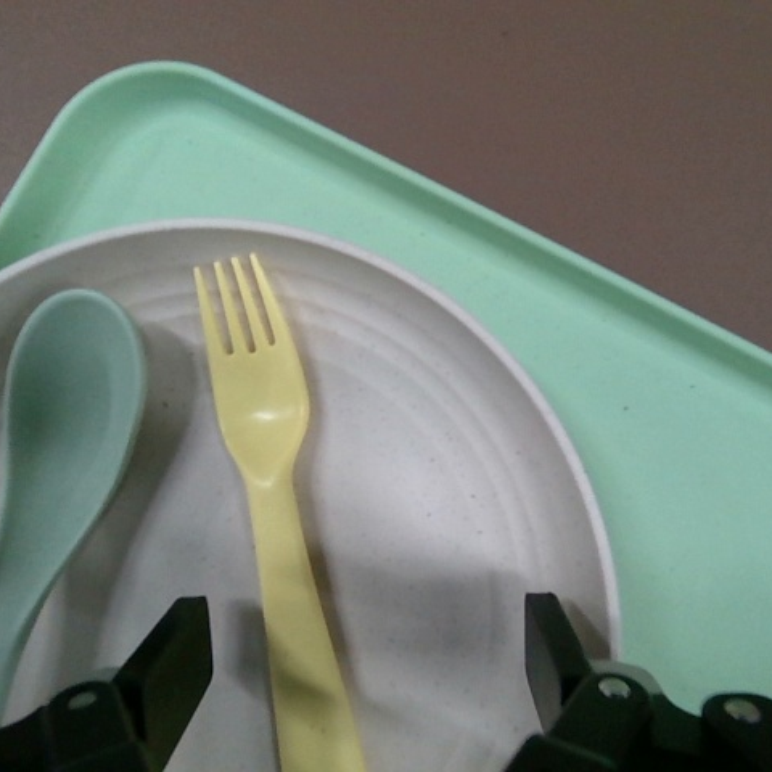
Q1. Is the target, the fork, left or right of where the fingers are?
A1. left

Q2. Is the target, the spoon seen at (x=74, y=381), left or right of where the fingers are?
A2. left

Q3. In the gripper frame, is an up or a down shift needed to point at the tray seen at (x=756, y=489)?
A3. up

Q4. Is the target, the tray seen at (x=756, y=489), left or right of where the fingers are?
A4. right

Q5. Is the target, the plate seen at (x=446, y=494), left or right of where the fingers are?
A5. right

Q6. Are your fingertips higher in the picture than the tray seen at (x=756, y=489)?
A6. no

